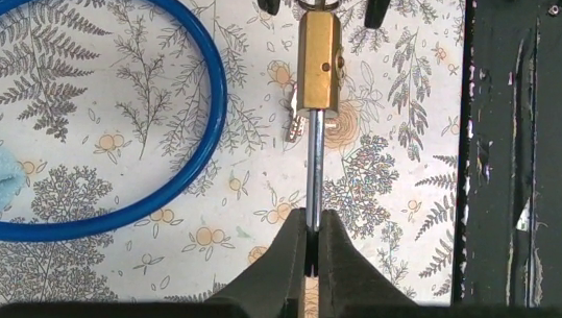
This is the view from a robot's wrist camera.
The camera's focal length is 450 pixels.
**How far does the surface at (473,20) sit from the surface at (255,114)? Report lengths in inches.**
My estimate is 8.0 in.

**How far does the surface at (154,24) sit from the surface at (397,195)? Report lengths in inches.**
My estimate is 8.8 in.

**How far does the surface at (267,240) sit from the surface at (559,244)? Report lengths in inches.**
My estimate is 9.7 in.

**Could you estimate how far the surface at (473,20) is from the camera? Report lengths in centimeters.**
Roughly 36.8 cm.

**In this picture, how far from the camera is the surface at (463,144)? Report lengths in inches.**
That's 14.3 in.

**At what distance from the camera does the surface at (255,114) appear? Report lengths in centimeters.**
34.0 cm from the camera.

